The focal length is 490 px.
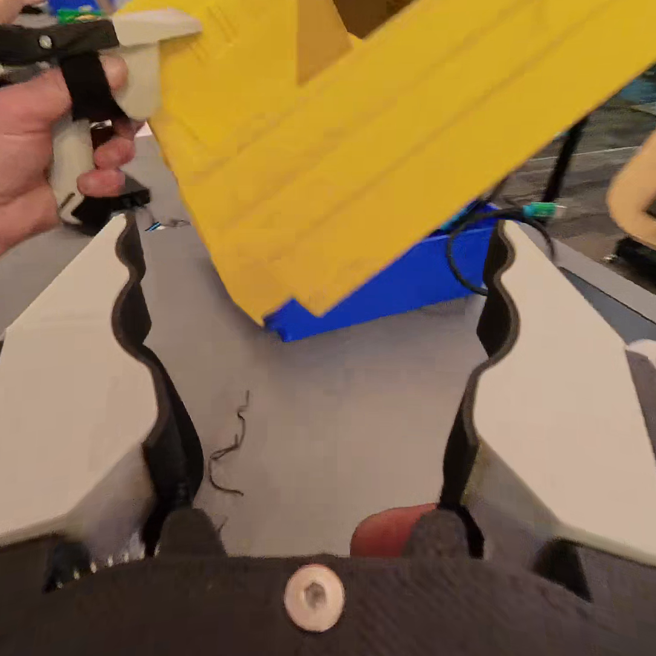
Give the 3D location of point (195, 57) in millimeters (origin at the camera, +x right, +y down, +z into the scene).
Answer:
(-86, -176, 291)

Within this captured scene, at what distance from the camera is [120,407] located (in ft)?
0.25

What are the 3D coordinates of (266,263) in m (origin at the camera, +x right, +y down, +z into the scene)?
(-0.024, -0.026, 0.185)

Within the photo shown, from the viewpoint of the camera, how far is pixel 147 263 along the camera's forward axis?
0.57 metres

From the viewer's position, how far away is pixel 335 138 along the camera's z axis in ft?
0.52

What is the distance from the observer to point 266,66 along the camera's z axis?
0.31m

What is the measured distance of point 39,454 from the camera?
6.9 centimetres

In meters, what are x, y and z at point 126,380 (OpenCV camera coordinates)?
(-0.033, 0.008, 0.080)

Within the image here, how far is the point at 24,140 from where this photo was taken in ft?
0.83

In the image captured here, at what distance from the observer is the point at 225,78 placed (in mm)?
307

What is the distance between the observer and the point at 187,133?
30.7cm

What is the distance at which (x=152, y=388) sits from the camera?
0.08 m

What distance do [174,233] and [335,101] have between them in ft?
1.75
